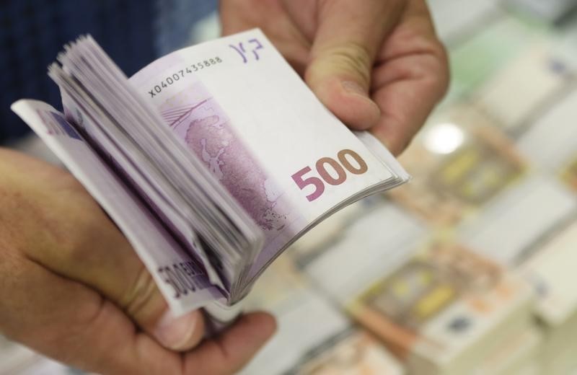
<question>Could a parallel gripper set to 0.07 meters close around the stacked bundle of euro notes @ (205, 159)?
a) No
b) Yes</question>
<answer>a</answer>
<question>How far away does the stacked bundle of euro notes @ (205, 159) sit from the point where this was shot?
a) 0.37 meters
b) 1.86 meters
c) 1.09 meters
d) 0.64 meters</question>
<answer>a</answer>
